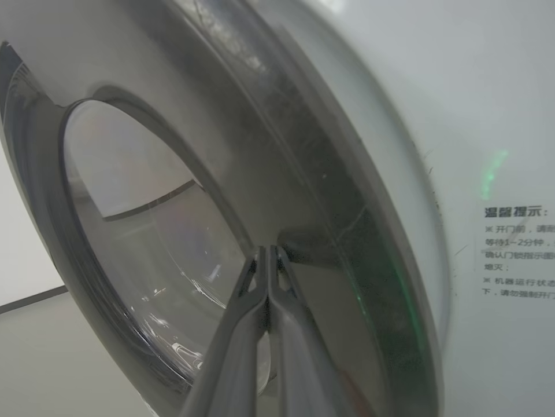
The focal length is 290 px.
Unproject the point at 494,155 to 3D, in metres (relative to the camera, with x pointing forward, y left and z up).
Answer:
(0.140, -0.102, 0.025)

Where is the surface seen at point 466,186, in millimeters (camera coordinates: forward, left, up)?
(153, -97, 11)

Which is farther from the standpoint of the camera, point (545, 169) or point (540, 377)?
point (540, 377)

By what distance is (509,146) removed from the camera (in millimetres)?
136

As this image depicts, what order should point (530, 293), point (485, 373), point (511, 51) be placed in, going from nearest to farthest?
point (511, 51)
point (530, 293)
point (485, 373)

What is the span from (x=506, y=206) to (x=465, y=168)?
0.03 m

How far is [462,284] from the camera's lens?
6.78 inches

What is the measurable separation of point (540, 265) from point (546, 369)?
0.242 feet

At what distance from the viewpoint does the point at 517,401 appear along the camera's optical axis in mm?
178

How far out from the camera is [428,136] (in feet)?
0.52

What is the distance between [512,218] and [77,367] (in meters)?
1.21

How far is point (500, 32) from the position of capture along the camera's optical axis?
123mm

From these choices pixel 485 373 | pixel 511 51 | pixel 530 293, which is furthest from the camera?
pixel 485 373

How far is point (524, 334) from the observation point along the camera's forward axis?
163 mm

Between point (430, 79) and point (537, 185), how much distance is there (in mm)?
70

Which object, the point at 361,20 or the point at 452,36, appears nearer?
the point at 452,36

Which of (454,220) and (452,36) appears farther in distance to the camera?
(454,220)

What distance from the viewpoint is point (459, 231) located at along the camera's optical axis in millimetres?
163

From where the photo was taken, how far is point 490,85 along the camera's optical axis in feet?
0.43

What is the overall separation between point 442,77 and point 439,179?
0.167 ft

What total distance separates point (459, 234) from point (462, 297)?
43mm

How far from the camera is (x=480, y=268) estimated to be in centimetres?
16.3

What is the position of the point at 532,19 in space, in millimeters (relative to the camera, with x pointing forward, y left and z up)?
(117, -100, 74)
